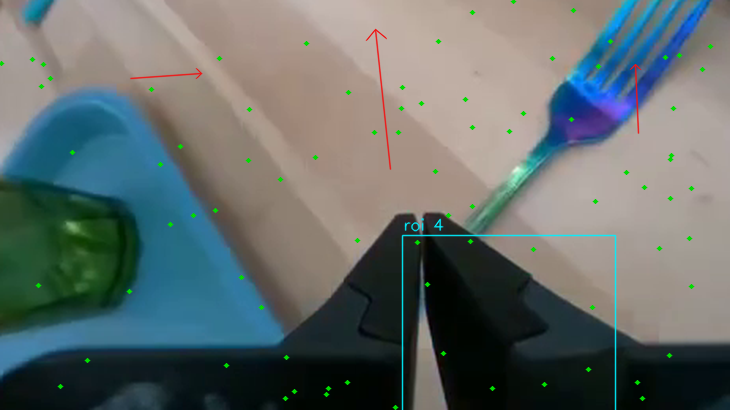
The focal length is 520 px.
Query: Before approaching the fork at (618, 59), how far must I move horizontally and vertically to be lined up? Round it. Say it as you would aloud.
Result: Right seven centimetres and up two centimetres.
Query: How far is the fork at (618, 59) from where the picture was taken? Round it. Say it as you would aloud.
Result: Seventeen centimetres.
